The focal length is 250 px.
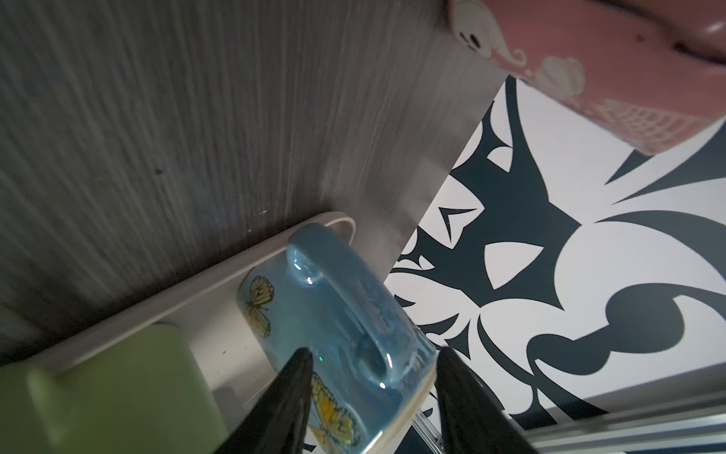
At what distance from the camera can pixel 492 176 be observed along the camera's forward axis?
0.380m

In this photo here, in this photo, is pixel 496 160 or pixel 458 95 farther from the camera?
pixel 496 160

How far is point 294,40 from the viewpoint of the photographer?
0.091 metres

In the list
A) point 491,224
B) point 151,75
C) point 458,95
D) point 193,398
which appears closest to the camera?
point 151,75

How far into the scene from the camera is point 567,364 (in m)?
0.415

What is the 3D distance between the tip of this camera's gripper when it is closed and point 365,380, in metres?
0.042

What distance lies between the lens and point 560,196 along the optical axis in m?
0.334

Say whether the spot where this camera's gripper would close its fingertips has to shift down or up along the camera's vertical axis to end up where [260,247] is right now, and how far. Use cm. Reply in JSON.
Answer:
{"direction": "up", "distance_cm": 3.5}

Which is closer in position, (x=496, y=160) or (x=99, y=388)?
(x=99, y=388)

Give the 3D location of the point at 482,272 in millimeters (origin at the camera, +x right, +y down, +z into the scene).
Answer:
(197, 94, 457)

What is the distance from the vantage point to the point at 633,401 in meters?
0.368

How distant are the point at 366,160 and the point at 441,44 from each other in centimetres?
8.1

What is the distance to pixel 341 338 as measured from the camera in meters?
0.133

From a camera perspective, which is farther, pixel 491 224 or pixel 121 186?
pixel 491 224

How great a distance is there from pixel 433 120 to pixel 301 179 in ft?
0.441

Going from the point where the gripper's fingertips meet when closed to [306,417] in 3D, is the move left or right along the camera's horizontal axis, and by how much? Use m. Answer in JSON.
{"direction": "left", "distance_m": 0.025}

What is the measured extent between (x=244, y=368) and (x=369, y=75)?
0.289 m

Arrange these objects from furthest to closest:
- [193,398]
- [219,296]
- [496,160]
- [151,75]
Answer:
[496,160] → [219,296] → [193,398] → [151,75]

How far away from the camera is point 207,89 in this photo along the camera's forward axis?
8.1cm

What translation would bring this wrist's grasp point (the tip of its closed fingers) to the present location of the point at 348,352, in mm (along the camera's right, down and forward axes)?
(-12, 14, 37)

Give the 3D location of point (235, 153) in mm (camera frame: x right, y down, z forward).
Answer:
(-55, -24, 102)

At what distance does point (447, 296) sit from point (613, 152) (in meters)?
0.352

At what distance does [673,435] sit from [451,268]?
32.8 cm

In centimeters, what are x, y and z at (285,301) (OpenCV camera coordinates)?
(-4.9, 4.5, 14.4)

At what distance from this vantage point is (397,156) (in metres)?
0.214

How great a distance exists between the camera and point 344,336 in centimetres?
13.2
